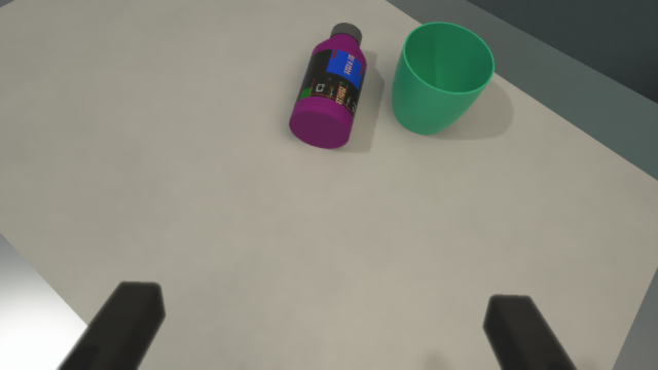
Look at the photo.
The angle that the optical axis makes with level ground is 64°.
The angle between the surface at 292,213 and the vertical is 90°.
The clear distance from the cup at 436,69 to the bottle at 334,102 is 26 mm.
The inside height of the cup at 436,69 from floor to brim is 69 mm.
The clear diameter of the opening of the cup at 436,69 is 73 mm.
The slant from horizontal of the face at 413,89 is 89°.
